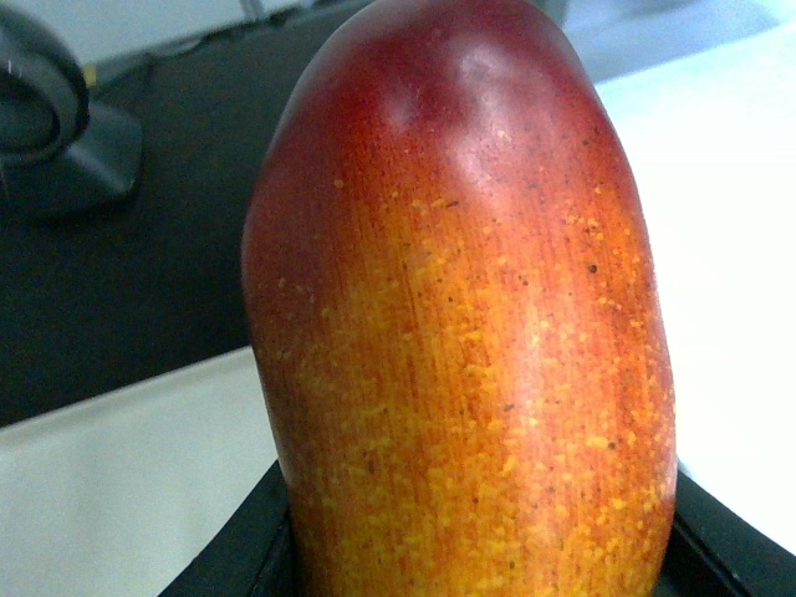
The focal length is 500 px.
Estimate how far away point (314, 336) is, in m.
0.06
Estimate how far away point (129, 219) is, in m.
0.38
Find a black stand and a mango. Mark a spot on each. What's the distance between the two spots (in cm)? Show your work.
Black stand: at (62, 138), depth ≈ 33.2 cm
Mango: at (460, 322), depth ≈ 5.8 cm
Difference across the image ≈ 26.6 cm
Depth difference = 33.2 − 5.8 = 27.4 cm
Total distance = √(difference across the image² + depth difference²) = √(26.6² + 27.4²) = 38.2 cm
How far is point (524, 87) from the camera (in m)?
0.06
